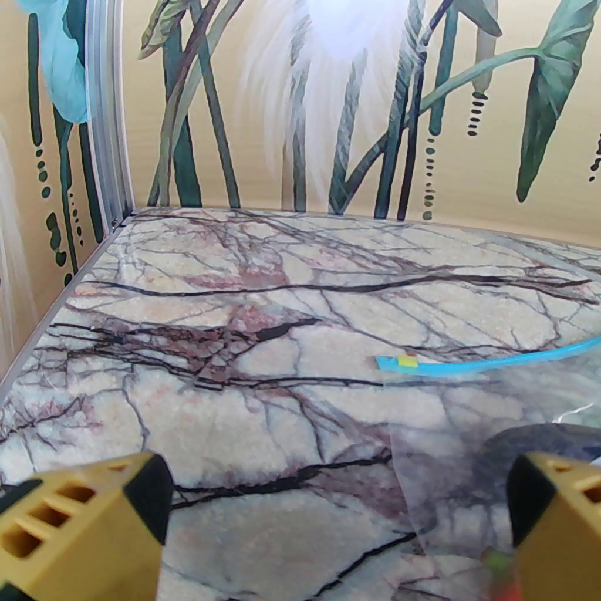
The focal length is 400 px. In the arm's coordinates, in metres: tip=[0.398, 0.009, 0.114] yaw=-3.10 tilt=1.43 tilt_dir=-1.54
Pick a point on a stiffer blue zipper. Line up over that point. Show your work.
Stiffer blue zipper: pixel (516, 357)
Going straight down, the gripper lands at: (314, 563)
Gap right in the picture ~ 0.154 m
Gap up in the picture ~ 0.141 m
Picture right, in the arm's axes = (cos(yaw), sin(yaw)) = (cos(-3.10), sin(-3.10)) = (-0.999, -0.042)
Picture up, in the arm's axes = (-sin(yaw), cos(yaw)) = (0.042, -0.999)
Move = gap right * picture right + gap up * picture up = 0.154 * (-0.999, -0.042) + 0.141 * (0.042, -0.999) = (-0.148, -0.147) m
New position = tip + move = (0.398, 0.009) + (-0.148, -0.147) = (0.250, -0.138) m
Distance to move = sqrt((-0.148)**2 + (-0.147)**2) = 0.209 m
Lined up already (within 0.02 m)? 0.209 >= 0.02, so no
